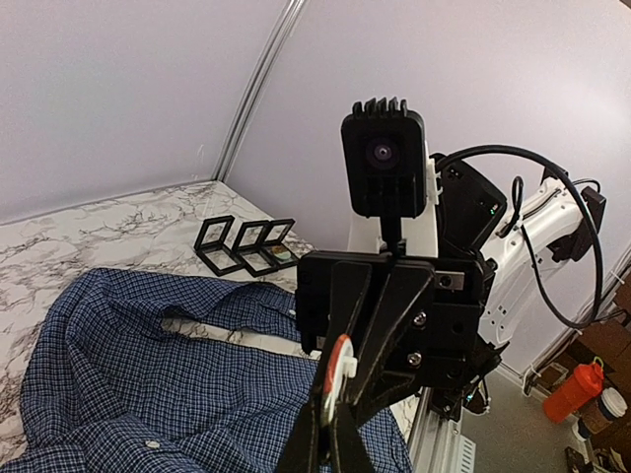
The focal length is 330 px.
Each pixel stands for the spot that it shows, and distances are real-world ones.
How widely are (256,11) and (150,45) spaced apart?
0.294 m

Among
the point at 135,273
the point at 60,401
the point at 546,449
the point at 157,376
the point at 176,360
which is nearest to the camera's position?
the point at 60,401

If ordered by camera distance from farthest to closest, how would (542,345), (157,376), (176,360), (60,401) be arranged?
(542,345) > (176,360) > (157,376) > (60,401)

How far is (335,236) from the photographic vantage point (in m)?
0.841

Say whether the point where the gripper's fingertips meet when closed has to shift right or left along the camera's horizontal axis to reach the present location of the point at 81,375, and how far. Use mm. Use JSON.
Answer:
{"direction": "left", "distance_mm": 250}

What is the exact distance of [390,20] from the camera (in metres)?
0.646

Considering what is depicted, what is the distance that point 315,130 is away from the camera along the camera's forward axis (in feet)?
2.607

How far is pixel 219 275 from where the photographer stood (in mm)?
564

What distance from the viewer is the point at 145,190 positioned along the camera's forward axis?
2.302 ft

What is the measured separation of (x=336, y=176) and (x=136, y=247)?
487 mm

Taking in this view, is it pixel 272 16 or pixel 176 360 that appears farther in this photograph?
pixel 272 16

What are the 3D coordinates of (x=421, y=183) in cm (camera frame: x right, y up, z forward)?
(4.5, 2.7, 14.6)

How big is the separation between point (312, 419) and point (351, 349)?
0.040 meters

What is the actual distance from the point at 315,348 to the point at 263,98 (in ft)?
2.614

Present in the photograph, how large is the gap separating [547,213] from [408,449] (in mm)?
375

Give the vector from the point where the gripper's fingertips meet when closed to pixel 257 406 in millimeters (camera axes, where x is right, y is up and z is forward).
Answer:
(-76, -138, 259)

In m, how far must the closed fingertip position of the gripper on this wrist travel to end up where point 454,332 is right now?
0.096

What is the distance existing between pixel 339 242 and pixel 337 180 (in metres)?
0.156

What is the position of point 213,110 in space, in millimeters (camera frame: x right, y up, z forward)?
(-271, 328, 755)

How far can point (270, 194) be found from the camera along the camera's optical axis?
891mm

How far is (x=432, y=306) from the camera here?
0.162 metres

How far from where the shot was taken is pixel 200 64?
2.049 ft

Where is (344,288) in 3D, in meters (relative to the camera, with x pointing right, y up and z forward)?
(0.010, -0.020, 0.147)

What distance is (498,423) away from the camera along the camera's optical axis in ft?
1.748

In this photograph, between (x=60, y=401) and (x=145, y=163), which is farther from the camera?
(x=145, y=163)

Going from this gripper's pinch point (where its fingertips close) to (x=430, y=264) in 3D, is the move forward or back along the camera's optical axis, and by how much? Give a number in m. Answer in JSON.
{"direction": "forward", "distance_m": 0.075}

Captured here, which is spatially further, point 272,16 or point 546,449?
point 272,16
